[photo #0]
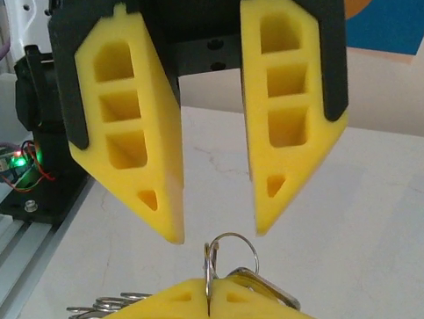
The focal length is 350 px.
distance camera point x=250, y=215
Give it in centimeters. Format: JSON {"estimate_cm": 40.2}
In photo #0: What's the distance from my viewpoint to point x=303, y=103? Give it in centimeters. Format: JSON {"estimate_cm": 8.8}
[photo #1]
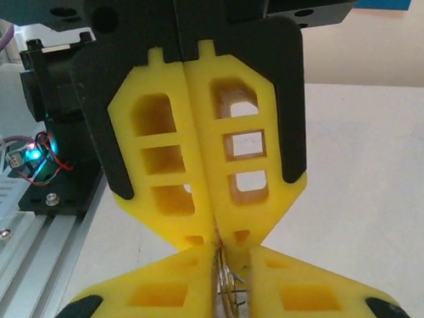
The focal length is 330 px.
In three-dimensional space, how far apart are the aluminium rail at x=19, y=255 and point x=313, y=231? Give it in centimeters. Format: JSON {"estimate_cm": 27.8}
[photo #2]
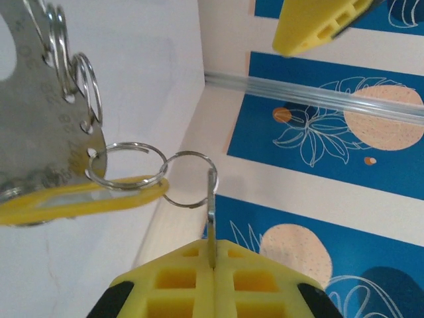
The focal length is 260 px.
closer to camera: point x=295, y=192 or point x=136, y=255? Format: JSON {"estimate": "point x=136, y=255"}
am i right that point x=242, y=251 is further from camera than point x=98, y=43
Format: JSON {"estimate": false}
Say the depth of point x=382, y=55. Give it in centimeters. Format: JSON {"estimate_cm": 66.2}
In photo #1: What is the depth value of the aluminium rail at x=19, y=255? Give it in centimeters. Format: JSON {"estimate_cm": 31.2}
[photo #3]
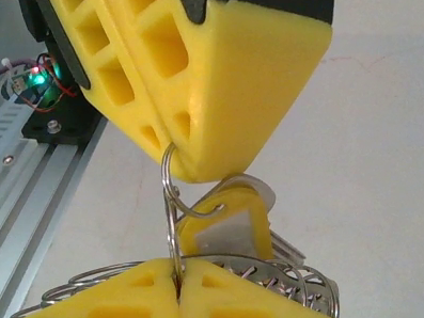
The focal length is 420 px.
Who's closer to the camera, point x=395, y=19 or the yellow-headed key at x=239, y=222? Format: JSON {"estimate": "yellow-headed key at x=239, y=222"}
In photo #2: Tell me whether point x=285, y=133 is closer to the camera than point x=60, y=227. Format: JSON {"estimate": false}
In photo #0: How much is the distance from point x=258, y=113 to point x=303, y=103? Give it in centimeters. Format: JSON {"estimate_cm": 1.2}
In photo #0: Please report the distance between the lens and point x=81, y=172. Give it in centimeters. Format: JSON {"estimate_cm": 41.7}
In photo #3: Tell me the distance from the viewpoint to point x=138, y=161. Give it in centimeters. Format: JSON {"estimate_cm": 35.9}
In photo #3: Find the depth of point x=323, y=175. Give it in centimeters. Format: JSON {"estimate_cm": 33.8}
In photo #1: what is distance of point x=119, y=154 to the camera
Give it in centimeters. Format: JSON {"estimate_cm": 8.4}
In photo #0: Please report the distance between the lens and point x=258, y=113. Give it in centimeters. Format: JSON {"estimate_cm": 8.8}
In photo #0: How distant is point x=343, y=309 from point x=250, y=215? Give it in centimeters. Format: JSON {"estimate_cm": 14.0}
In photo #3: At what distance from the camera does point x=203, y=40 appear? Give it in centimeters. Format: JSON {"estimate_cm": 7.0}
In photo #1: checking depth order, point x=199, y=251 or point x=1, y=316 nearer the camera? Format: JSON {"estimate": "point x=199, y=251"}
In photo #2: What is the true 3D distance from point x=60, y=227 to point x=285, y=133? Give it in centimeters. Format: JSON {"estimate_cm": 64.3}
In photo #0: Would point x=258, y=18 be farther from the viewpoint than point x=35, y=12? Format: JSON {"estimate": false}
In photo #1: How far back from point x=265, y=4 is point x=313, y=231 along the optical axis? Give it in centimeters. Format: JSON {"estimate_cm": 26.8}
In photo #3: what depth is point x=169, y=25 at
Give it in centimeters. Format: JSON {"estimate_cm": 7.7}
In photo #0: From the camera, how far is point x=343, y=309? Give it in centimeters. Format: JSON {"estimate_cm": 30.5}
